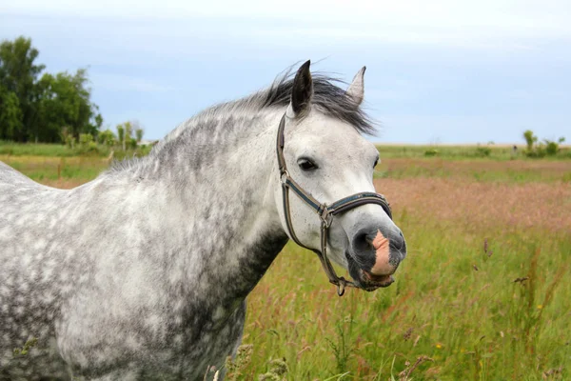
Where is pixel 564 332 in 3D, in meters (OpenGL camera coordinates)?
(2.49, -1.27, -4.67)

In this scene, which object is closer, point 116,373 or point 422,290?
point 116,373

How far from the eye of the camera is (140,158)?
10.2 feet

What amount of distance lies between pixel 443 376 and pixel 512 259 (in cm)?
357

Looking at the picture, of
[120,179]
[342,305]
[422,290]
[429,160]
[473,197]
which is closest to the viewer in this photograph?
[120,179]

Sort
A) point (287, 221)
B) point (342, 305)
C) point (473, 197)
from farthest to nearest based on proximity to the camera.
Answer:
point (473, 197)
point (342, 305)
point (287, 221)

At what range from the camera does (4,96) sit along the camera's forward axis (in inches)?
2589

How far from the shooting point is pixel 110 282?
2666 millimetres

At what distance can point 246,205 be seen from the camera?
8.48 ft

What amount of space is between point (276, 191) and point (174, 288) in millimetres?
720

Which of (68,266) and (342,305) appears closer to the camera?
(68,266)

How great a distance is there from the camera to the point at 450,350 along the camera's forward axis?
425cm

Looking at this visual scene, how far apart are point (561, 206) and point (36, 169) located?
16604 millimetres

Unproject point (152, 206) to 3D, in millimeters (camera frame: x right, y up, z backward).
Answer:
(-705, -83, -2779)

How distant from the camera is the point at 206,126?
9.29ft

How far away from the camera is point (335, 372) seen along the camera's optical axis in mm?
3629

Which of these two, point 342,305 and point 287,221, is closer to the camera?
point 287,221

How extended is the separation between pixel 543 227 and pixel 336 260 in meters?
7.60

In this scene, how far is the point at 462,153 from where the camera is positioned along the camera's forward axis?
44719 millimetres

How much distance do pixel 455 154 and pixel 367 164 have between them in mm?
42037

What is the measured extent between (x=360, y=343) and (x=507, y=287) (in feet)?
8.46

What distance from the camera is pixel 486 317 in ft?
15.4

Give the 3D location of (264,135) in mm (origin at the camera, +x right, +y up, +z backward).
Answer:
(-107, 275, -2627)
